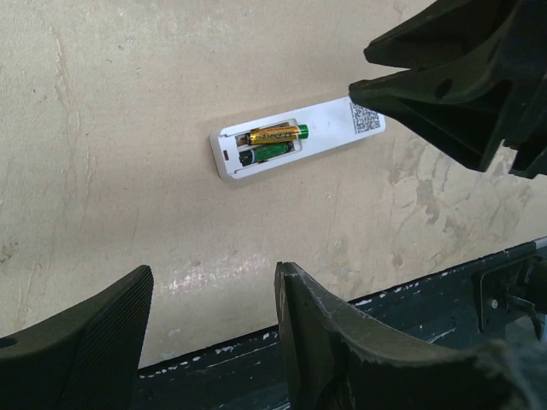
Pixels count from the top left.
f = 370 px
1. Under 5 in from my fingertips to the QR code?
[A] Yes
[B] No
B
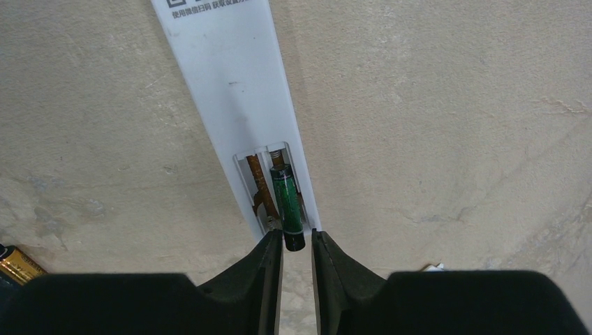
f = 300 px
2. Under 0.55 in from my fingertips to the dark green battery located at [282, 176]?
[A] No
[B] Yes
A
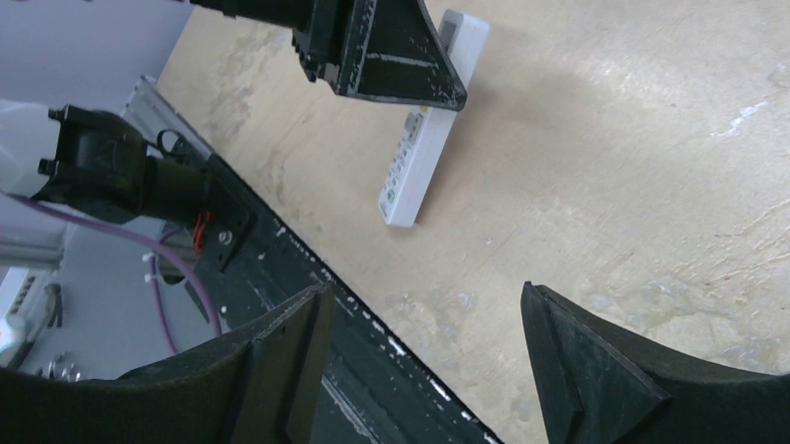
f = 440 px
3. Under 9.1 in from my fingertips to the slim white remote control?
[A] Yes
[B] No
A
